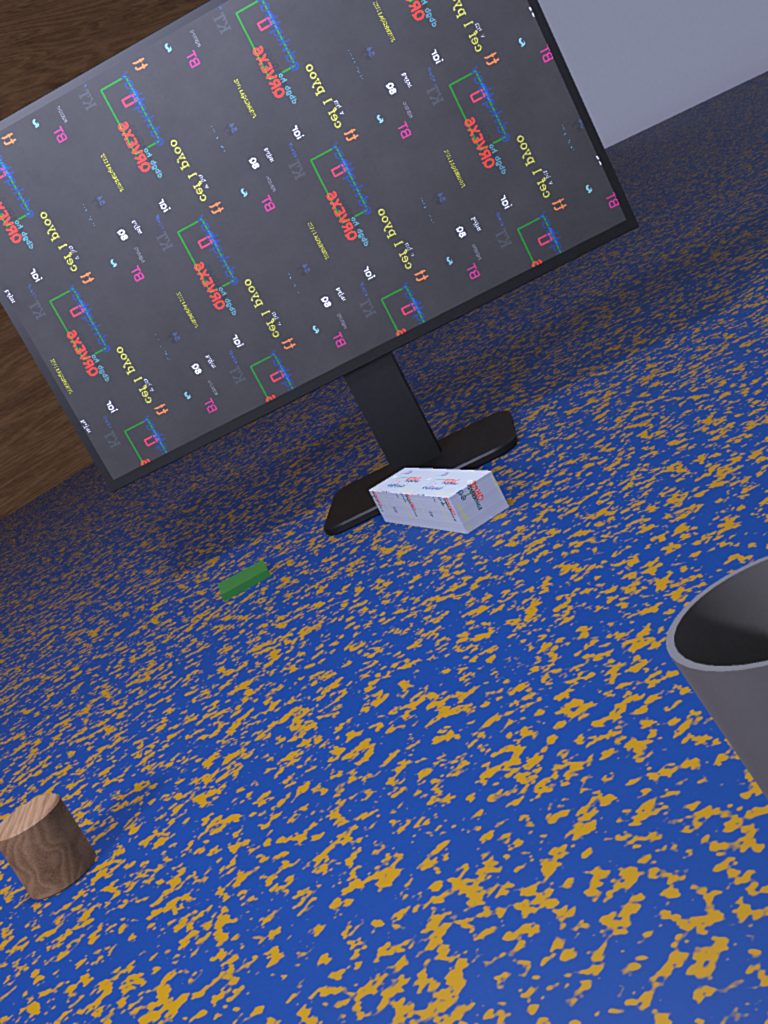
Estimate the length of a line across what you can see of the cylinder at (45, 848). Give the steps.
Physical span ≈ 6.0 cm
Opposite edges: (19, 807), (69, 885)
Span in the image = √((69 − 19)² + (885 − 807)²) = 93 px
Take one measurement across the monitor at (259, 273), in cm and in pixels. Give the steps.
Physical span ≈ 61.9 cm
Opposite edges: (45, 377), (589, 115)
Span in the image = √((589 − 45)² + (377 − 115)²) = 604 px
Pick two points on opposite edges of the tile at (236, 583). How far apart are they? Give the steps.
Physical span ≈ 5.2 cm
Opposite edges: (221, 593), (266, 567)
Span in the image = √((266 − 221)² + (593 − 567)²) = 52 px
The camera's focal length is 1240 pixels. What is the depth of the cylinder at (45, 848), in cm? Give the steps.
Distance = focal length × physical span / span in the image = 1240 × 6.0 / 93 = 80.0 cm
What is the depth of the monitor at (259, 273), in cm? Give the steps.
Distance = focal length × physical span / span in the image = 1240 × 61.9 / 604 = 127.1 cm
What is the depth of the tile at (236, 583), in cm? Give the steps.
Distance = focal length × physical span / span in the image = 1240 × 5.2 / 52 = 124.0 cm
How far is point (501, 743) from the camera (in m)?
0.655
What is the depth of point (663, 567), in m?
0.767
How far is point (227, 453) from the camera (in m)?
2.243
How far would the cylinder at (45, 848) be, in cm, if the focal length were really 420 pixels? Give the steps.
Distance = focal length × physical span / span in the image = 420 × 6.0 / 93 = 27.1 cm
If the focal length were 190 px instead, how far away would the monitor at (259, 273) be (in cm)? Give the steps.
Distance = focal length × physical span / span in the image = 190 × 61.9 / 604 = 19.5 cm
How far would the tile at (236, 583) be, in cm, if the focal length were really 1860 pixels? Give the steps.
Distance = focal length × physical span / span in the image = 1860 × 5.2 / 52 = 186.0 cm
